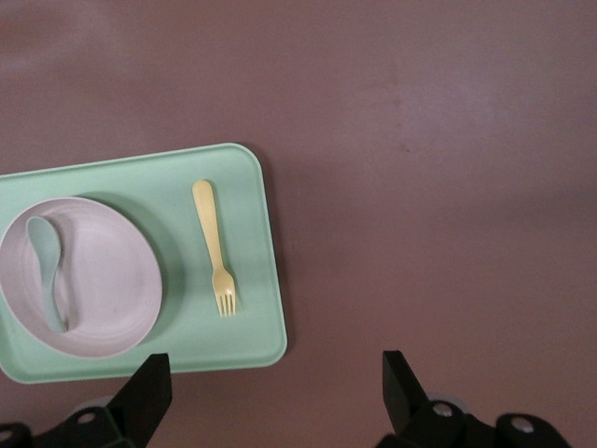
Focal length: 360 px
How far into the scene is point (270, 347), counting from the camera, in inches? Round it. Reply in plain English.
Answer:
From the lens, point (270, 347) is about 17 inches away.
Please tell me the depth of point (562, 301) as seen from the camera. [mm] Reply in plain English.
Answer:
Point (562, 301) is at a depth of 399 millimeters.
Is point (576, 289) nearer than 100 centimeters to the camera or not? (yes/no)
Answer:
yes
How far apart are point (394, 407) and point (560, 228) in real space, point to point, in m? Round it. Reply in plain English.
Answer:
Point (394, 407) and point (560, 228) sit about 0.36 meters from each other.
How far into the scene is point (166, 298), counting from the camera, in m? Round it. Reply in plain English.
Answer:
From the viewpoint of this photo, point (166, 298) is 0.44 meters away.
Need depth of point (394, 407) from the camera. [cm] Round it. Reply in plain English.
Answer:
From where the picture was taken, point (394, 407) is about 13 centimeters away.
